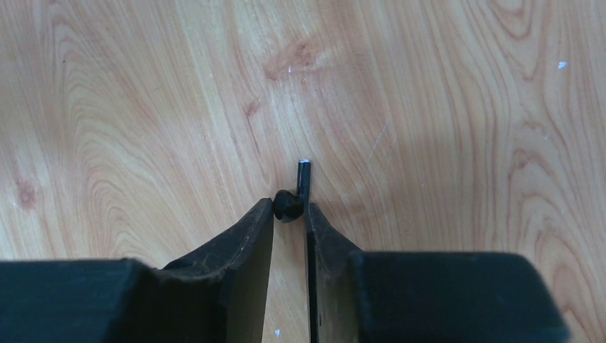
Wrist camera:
Query: how about the surface at (562, 108), is it farther than 200 millimetres from the camera
Result: nope
Query: What's the distance to the surface at (401, 30) from the camera position? (Unit: millimetres)
Result: 139 millimetres
Query: how far away is the surface at (298, 126) from the camera in this shot
(Unit: millimetres)
Result: 150 millimetres
Query: distance camera the surface at (304, 148)
(Unit: millimetres)
Result: 151 millimetres
Query: Estimate how far from the lens the surface at (562, 35) is. (Unit: millimetres)
Result: 131 millimetres
Query: In this image, is the surface at (159, 16) over 70 millimetres away from the camera?
Result: yep
Query: How far off is the surface at (36, 87) from whoever took this picture? (Unit: millimetres)
Result: 168 millimetres
